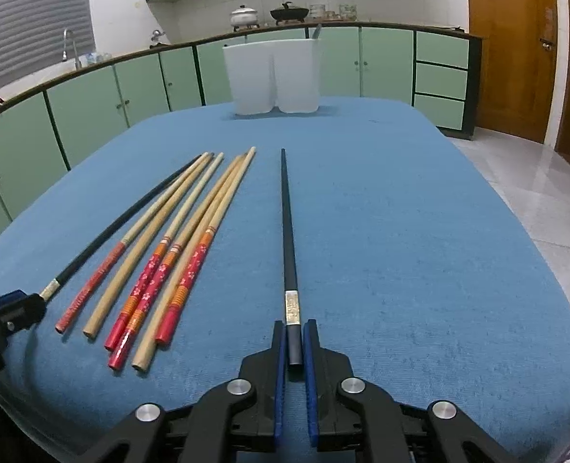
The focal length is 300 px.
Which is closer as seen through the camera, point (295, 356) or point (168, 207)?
point (295, 356)

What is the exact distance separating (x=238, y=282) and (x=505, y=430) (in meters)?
0.154

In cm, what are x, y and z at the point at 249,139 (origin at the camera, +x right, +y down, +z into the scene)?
(-4.5, -11.6, 35.8)

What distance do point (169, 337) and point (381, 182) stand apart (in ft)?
0.656

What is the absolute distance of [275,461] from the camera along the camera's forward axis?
3.33 inches

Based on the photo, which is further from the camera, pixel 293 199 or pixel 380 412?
pixel 293 199

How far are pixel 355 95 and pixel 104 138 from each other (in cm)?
169.1

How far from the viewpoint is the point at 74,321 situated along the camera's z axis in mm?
144

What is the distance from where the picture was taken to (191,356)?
124mm

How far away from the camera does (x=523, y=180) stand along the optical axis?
1292 mm

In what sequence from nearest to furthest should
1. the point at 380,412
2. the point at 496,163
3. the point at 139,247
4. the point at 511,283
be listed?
the point at 380,412, the point at 511,283, the point at 139,247, the point at 496,163

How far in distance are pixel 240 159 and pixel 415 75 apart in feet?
6.411

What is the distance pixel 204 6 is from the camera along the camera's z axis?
223.5cm

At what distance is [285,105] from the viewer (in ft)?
1.487

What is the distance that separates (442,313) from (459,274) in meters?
0.033

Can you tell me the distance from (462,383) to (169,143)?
0.434 meters

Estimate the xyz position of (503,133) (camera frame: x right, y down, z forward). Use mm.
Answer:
(1956, -938, 2032)

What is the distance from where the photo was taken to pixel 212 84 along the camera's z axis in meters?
2.217

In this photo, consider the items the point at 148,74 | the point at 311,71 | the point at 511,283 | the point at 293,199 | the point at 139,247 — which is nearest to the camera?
the point at 511,283

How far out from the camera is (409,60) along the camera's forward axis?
1.636 metres

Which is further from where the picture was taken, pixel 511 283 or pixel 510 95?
pixel 510 95

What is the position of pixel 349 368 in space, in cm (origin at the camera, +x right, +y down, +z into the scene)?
(2.1, 4.4, 8.5)

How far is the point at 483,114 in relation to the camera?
206.0 centimetres
